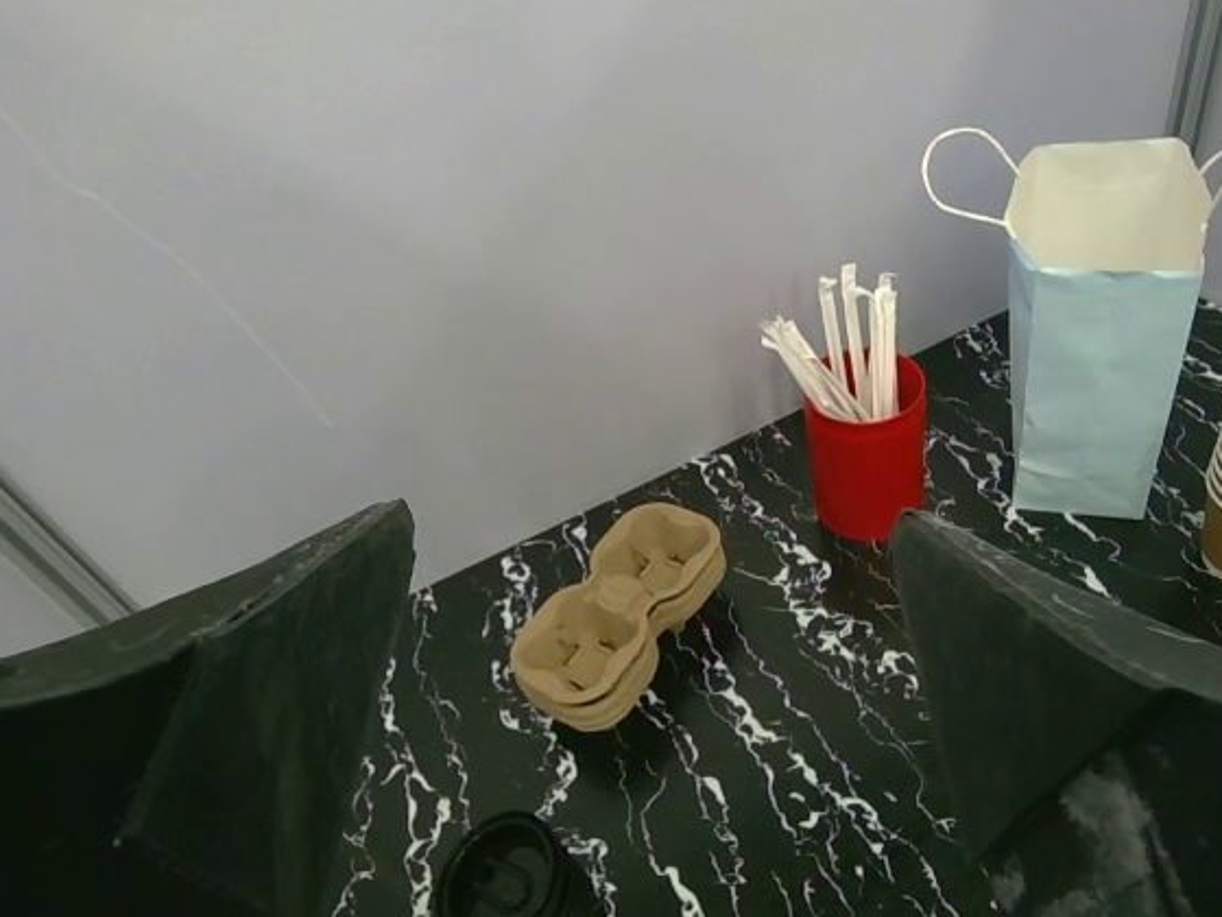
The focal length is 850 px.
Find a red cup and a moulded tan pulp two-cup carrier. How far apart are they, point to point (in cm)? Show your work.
Red cup: at (867, 463), depth ≈ 74.8 cm
Moulded tan pulp two-cup carrier: at (585, 649), depth ≈ 74.2 cm
Difference in the image plane ≈ 29.5 cm
Depth difference = 74.8 - 74.2 = 0.6 cm
Total distance = sqrt(difference in the image plane^2 + depth difference^2) = sqrt(29.5^2 + 0.6^2) = 29.5 cm
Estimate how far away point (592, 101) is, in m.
0.668
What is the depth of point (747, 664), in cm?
74.1
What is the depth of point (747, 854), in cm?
62.5
